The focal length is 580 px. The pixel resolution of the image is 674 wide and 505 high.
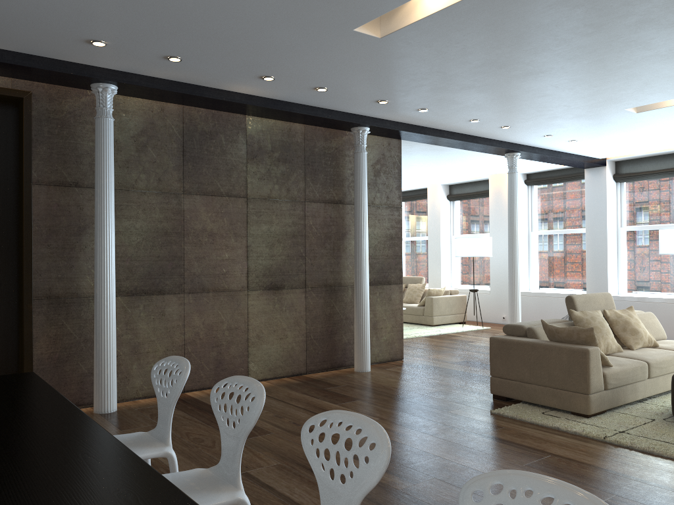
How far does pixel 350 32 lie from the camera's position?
14.1 ft

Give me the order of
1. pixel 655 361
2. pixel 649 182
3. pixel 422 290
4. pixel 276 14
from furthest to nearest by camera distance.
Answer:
pixel 422 290
pixel 649 182
pixel 655 361
pixel 276 14

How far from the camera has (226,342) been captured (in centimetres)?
614

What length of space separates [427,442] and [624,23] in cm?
332

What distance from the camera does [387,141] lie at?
7.55 meters

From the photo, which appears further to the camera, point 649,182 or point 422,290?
point 422,290

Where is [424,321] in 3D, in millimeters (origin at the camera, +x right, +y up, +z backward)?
(1706, -1358, -11419)

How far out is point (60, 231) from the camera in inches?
205

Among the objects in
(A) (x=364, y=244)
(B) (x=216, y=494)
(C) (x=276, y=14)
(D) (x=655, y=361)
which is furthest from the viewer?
(A) (x=364, y=244)

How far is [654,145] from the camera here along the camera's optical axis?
8747mm

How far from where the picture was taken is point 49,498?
57.9 inches

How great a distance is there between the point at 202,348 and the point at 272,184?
6.35ft

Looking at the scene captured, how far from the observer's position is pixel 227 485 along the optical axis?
7.59ft

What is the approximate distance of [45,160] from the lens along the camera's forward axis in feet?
16.8

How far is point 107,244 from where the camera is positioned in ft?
16.9

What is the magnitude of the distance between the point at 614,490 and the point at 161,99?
4923 millimetres

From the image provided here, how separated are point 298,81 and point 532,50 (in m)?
2.07

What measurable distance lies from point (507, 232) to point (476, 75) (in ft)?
22.1

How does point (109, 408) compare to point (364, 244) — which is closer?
point (109, 408)

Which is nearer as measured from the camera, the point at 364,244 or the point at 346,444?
the point at 346,444

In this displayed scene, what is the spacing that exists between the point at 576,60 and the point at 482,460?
11.0 feet

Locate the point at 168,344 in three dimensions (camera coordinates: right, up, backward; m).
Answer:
(-1.66, -0.91, -5.77)

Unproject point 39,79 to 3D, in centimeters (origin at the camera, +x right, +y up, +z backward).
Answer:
(-255, 148, -501)
